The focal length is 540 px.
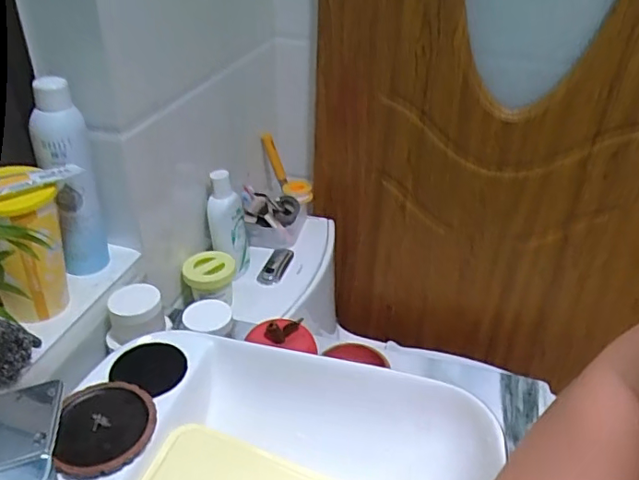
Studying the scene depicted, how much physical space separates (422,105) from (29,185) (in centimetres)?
79.9

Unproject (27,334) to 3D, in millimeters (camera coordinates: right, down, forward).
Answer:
(-311, 100, 573)

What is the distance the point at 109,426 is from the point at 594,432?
1.234 feet

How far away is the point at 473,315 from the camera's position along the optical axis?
4.329ft

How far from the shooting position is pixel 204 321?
0.641m

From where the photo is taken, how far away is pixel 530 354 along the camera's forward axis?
133.3 centimetres

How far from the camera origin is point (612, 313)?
1.257 m

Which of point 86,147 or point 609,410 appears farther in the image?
point 86,147

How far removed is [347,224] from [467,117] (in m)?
0.341

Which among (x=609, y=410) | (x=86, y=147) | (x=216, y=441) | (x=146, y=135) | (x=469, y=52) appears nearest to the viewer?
(x=609, y=410)

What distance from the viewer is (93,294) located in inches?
26.63

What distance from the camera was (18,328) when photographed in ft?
1.858

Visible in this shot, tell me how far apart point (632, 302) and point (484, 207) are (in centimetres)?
42.5

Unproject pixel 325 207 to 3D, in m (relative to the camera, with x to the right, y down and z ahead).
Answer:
(0.012, -0.072, 1.192)

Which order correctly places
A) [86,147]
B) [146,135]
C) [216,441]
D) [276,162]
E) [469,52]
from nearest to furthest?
1. [216,441]
2. [86,147]
3. [146,135]
4. [469,52]
5. [276,162]

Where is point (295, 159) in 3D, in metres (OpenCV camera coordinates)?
(-0.054, -0.183, 1.223)

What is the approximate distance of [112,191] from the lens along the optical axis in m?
0.695

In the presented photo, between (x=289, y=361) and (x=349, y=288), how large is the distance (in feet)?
2.454

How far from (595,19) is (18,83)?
3.783 ft

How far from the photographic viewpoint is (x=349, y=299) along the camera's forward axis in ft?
4.297

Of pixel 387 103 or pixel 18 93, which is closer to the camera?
pixel 18 93

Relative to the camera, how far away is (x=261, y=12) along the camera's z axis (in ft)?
3.563

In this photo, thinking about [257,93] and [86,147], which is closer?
[86,147]
